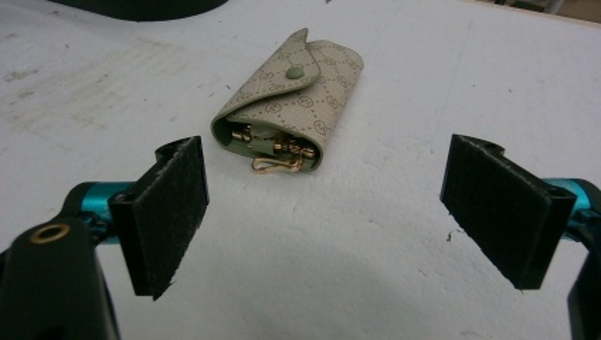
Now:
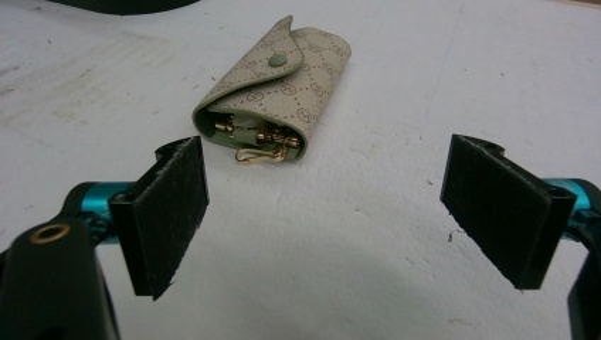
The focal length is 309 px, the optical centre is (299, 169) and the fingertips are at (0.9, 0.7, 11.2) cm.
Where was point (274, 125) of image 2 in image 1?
[291, 136]
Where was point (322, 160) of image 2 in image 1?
[336, 172]
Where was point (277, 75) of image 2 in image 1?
[295, 88]
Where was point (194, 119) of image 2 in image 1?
[213, 128]
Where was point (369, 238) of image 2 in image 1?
[382, 250]
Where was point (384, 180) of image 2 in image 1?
[397, 193]
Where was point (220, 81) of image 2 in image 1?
[238, 91]
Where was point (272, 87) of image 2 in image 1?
[289, 98]
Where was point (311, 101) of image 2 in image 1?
[326, 113]
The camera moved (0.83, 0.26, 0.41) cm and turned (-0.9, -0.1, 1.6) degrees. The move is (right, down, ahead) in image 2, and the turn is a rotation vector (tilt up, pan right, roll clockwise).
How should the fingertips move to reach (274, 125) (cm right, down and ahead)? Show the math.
Match in image 1: (291, 136)
Lens distortion: small
Corrected for the turn = (291, 136) rotated by (0.9, 0.1, -1.6) degrees = (291, 131)
Disparity in x = 291 - 274 = 17 px
Pixels from centre = 291 - 299 = -8 px
Depth = (focal length * move right - pixels from centre * move ahead) / disparity = (309 * 0.83 - (-8) * 0.41) / 17 = (256.47 - (-3.28)) / 17 = 259.75 / 17 = 15.3 cm
Right of the camera = (x - centre x) * depth / focal length = (274 - 299) * 15.3 / 309 = -1.2 cm
Down from the camera = (y - centre y) * depth / focal length = (125 - 169) * 15.3 / 309 = -2.2 cm
Offset = (right, down, depth) - fingertips = (-1.2, -2.2, 15.3) - (0.9, 0.7, 11.2) = (-2.1, -2.9, 4.1) cm
Is that point where the fingertips would close? no
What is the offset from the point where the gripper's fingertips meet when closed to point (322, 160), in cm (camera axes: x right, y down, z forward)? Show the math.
Match in image 1: (336, 172)
Lens distortion: small
Corrected for the turn = (336, 172) rotated by (0.9, 0.1, -1.6) degrees = (337, 166)
Disparity in x = 337 - 322 = 15 px
Pixels from centre = 337 - 299 = 38 px
Depth = (focal length * move right - pixels from centre * move ahead) / disparity = (309 * 0.83 - 38 * 0.41) / 15 = (256.47 - 15.58) / 15 = 240.89 / 15 = 16.1 cm
Right of the camera = (x - centre x) * depth / focal length = (322 - 299) * 16.1 / 309 = 1.2 cm
Down from the camera = (y - centre y) * depth / focal length = (160 - 169) * 16.1 / 309 = -0.5 cm
Offset = (right, down, depth) - fingertips = (1.2, -0.5, 16.1) - (0.9, 0.7, 11.2) = (0.3, -1.2, 4.9) cm
Is that point where the fingertips would close? no
